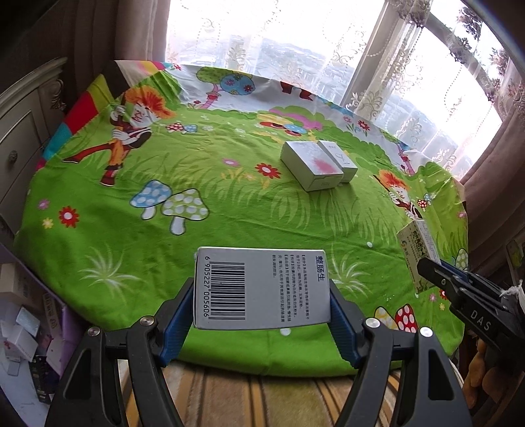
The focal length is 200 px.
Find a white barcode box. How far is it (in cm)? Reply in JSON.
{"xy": [262, 287], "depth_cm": 9.1}
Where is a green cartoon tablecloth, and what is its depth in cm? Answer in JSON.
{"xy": [230, 210], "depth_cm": 24.1}
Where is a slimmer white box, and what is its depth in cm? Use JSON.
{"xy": [338, 161], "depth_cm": 31.1}
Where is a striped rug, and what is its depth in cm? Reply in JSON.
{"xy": [246, 397], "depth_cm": 11.4}
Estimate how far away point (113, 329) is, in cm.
13.3
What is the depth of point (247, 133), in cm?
36.1
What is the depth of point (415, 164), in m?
0.46
